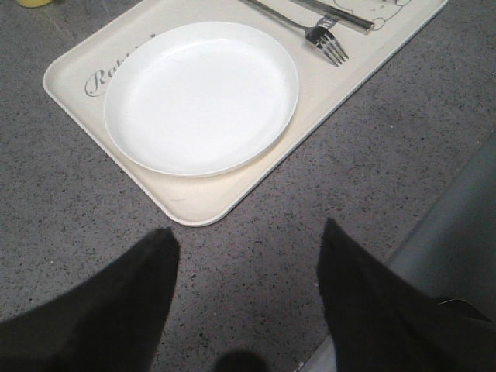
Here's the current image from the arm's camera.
For my lab report, what is the width of the white plate? (in cm) Number only. -> 18.2
Could you estimate how far the white plate is from the camera? (in cm) Number only. -> 37.4
Let me check the distance from the white plate at (204, 96) to the tray at (78, 77). (in cm) Number only. -> 14.6
